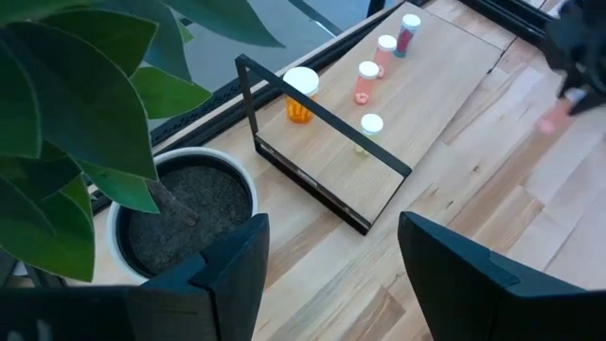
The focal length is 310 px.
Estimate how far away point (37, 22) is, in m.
0.055
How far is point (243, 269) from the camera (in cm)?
7.6
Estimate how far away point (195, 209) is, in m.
0.298
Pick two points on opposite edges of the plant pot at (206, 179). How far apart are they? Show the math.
Real size ~ 13.1 cm
Opposite edges: (109, 244), (242, 166)
Size in pixels = sqrt((242 - 109)**2 + (244 - 166)**2) = 154 px
